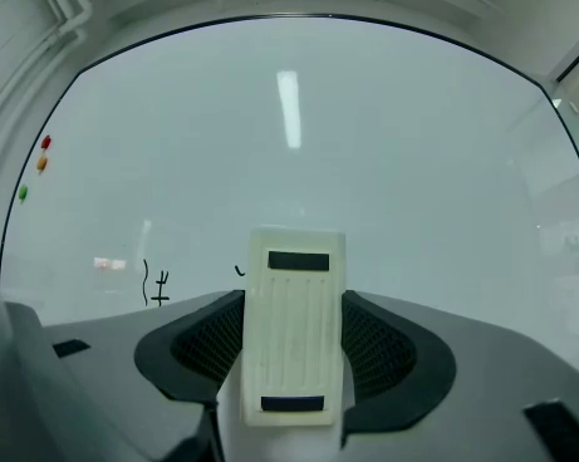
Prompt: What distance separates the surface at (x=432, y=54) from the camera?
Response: 6.3 inches.

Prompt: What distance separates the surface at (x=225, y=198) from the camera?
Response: 5.4 inches.

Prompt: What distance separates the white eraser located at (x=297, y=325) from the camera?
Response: 4.1 inches.

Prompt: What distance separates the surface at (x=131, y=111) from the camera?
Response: 6.6 inches.

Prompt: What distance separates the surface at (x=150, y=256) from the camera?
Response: 5.3 inches.

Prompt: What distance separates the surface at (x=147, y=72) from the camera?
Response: 7.3 inches.

